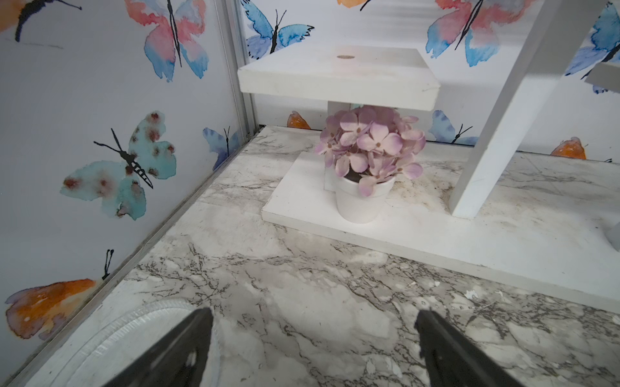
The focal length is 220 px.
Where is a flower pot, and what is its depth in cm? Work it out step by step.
Pixel: (358, 208)
Endpoints: (336, 200), (384, 200)
Apparent span = 384 - 336 = 48 px
Actual span ≈ 5.2 cm
Distance = focal length × actual span / apparent span = 220 × 5.2 / 48 = 23.8 cm
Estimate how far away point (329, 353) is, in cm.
17.3
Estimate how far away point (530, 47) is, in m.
0.166
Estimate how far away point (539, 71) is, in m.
0.165
